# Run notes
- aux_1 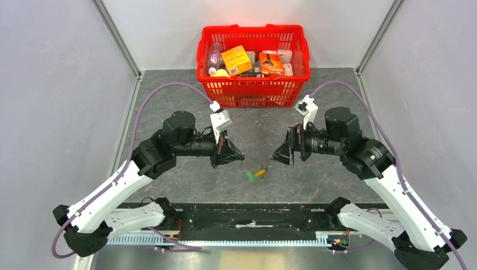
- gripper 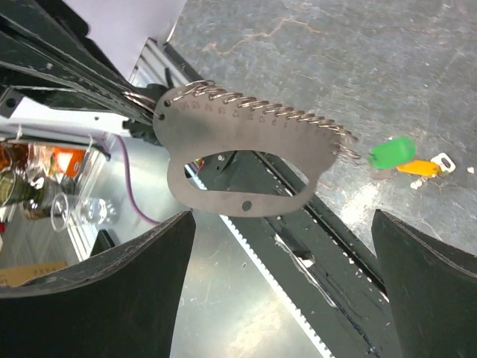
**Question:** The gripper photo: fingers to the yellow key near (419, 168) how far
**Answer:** 27 cm

